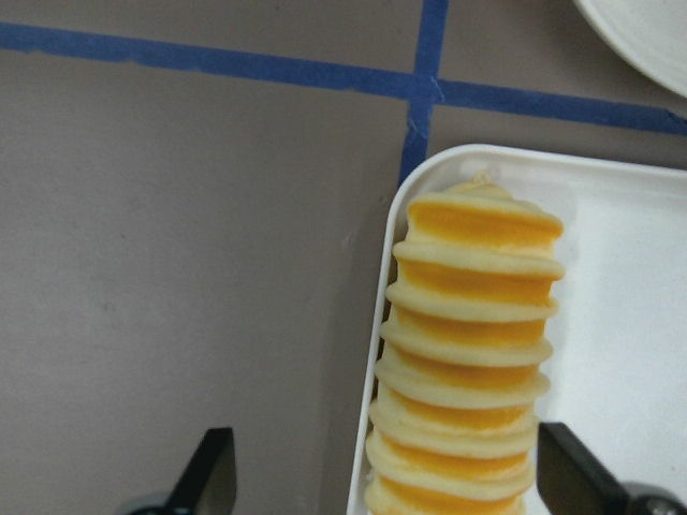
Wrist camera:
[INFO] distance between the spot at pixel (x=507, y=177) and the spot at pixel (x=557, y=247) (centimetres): 3.8
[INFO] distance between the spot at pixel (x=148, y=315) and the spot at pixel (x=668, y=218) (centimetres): 22.6
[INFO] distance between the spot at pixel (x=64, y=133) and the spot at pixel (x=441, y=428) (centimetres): 18.7
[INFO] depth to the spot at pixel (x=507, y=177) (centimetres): 20.3
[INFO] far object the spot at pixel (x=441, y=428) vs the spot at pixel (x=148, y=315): spot at pixel (x=148, y=315)
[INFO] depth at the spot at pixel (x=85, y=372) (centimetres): 21.5
